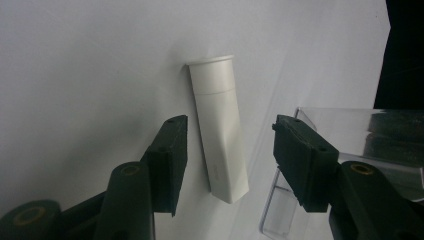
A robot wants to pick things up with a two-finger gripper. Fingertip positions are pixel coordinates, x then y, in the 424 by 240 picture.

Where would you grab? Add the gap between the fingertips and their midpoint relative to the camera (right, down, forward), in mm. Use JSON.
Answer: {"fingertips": [[157, 103], [245, 131]], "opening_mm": 72, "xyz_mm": [-1, 0, 133]}

